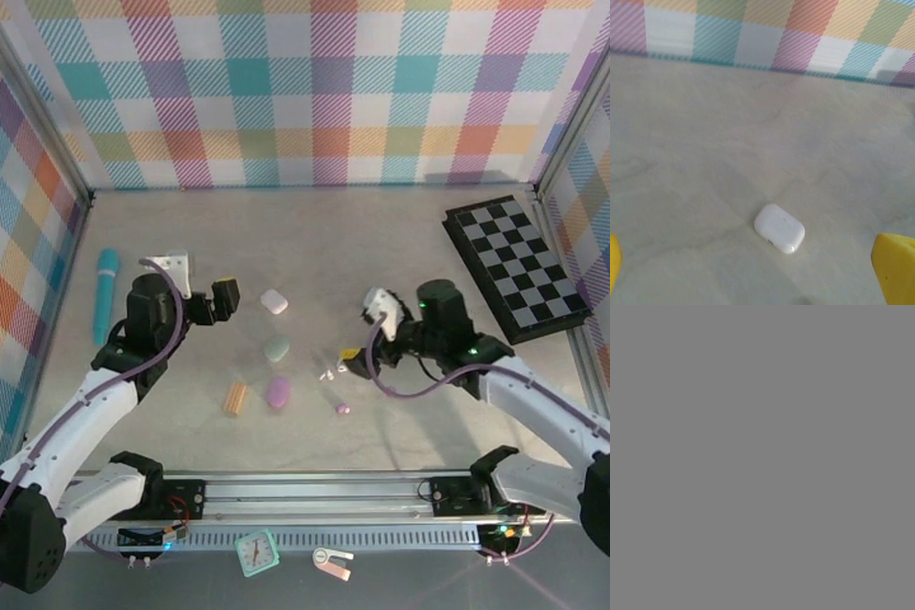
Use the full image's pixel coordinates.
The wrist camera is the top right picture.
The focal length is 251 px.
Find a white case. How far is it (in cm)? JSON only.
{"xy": [779, 227], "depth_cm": 29.5}
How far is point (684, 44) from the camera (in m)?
0.485
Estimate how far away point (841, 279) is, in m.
0.296
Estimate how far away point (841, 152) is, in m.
0.431
